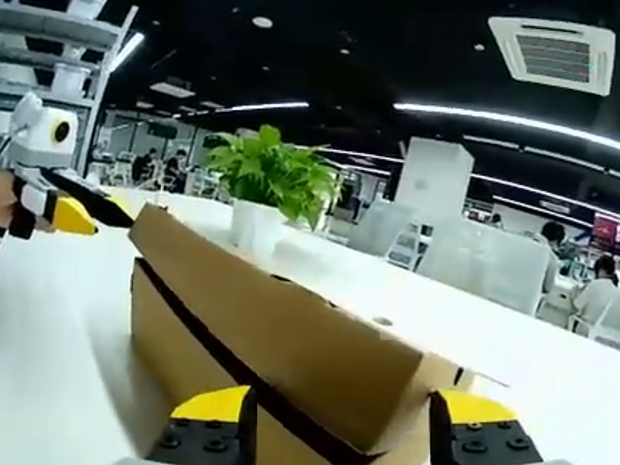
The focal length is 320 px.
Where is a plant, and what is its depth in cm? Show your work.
Location: (267, 172)
Edge pixels: (259, 202), (282, 144)
Apparent span = √((282 − 259)² + (202 − 144)²) = 62 px
True span ≈ 16.3 cm
Distance = focal length × true span ÷ apparent span = 320 × 16.3 ÷ 62 = 84.1 cm
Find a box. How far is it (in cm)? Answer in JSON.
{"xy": [342, 390], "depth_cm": 10.4}
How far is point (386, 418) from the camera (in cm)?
9.4
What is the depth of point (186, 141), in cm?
506.4
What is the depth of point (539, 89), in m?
2.46
